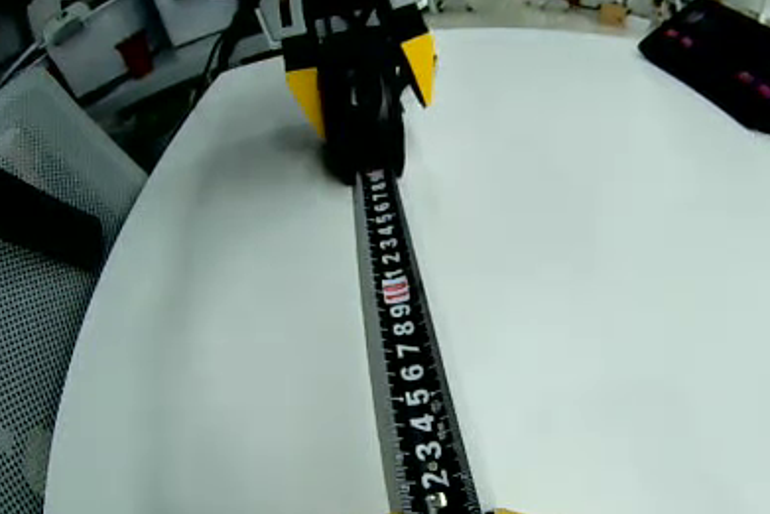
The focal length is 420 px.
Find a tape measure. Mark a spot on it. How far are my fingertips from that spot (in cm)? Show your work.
Where the fingertips would meet: at (457, 500), depth: about 12.5 cm
Tape measure: at (424, 448), depth: about 13.4 cm
Ahead = object depth - fingertip depth = 13.4 - 12.5 = 0.9 cm
Right of the fingertips: about -1.1 cm
Down from the fingertips: about -1.6 cm
Distance = sqrt(ahead^2 + right^2 + down^2) = sqrt(0.9^2 + (-1.1)^2 + (-1.6)^2) = 2.1 cm
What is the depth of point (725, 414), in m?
0.143
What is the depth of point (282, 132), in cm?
29.9
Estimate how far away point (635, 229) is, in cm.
21.0
